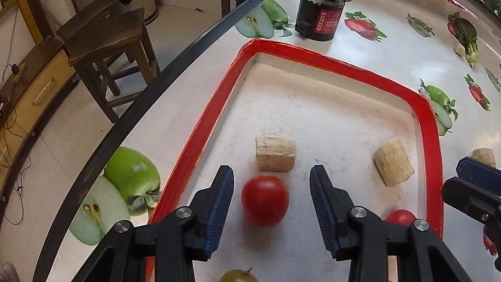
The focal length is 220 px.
breadth of the pale cane chunk at x=275, y=153 ... 2.8 cm.
distance the pale cane chunk at x=275, y=153 to the red-rimmed tray at x=211, y=109 ... 5.7 cm.
the red tomato at x=264, y=200 depth value ... 12.4 cm.
